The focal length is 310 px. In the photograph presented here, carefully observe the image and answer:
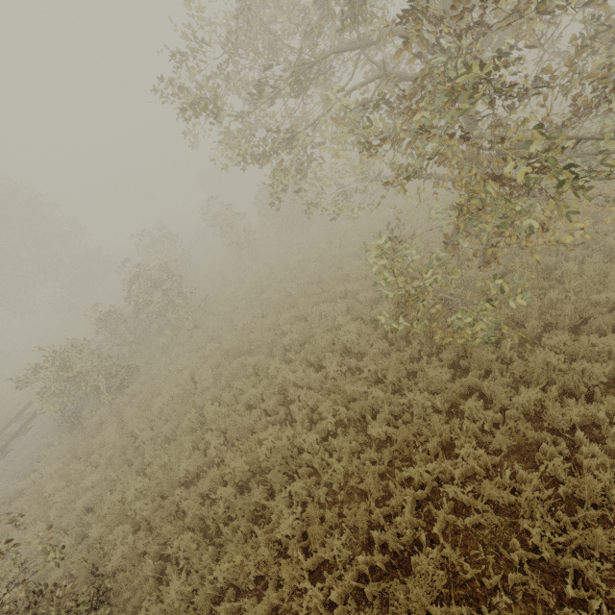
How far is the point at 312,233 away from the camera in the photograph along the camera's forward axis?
1828cm

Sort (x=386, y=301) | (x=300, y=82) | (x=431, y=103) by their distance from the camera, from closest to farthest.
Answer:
(x=431, y=103) < (x=300, y=82) < (x=386, y=301)

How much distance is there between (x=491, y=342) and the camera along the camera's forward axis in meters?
5.82

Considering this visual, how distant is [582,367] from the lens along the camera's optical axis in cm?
577

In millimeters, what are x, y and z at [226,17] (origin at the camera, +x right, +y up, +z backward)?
(-1892, 6750, -7164)

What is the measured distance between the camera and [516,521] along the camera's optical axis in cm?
477

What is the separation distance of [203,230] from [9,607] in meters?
33.7

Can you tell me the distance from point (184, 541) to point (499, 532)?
6231 millimetres

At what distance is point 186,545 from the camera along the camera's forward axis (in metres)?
6.70

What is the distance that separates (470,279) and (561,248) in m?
2.47

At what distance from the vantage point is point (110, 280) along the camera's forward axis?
3444 cm

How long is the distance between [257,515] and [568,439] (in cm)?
613

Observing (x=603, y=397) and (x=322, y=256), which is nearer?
(x=603, y=397)

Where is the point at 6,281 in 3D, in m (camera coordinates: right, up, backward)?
(-22.95, 2.01, -23.42)

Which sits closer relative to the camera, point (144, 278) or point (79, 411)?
point (79, 411)

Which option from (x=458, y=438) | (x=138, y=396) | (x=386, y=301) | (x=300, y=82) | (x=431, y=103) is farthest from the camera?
(x=138, y=396)

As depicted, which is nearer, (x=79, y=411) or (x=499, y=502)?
(x=499, y=502)

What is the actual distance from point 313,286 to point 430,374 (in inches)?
261

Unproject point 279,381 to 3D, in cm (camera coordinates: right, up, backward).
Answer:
(-84, -217, -908)

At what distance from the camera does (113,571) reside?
6895 mm

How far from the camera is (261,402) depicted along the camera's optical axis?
29.7 feet

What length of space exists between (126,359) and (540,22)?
717 inches
